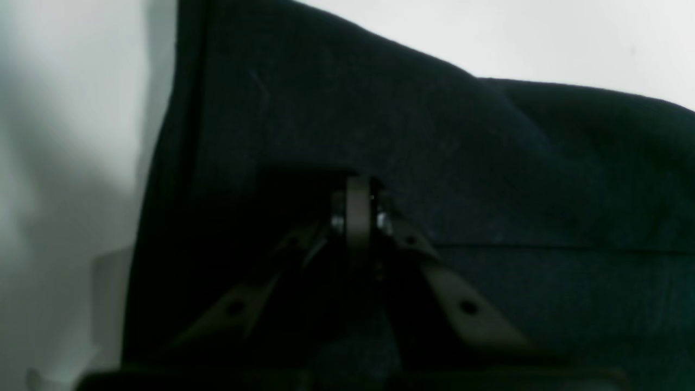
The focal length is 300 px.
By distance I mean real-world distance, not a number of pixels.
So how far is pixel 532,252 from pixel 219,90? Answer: 0.15 metres
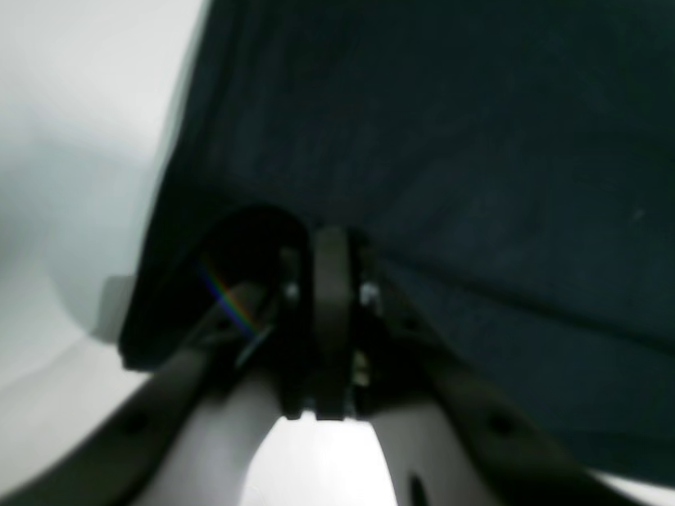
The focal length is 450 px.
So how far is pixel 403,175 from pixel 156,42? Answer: 0.12 metres
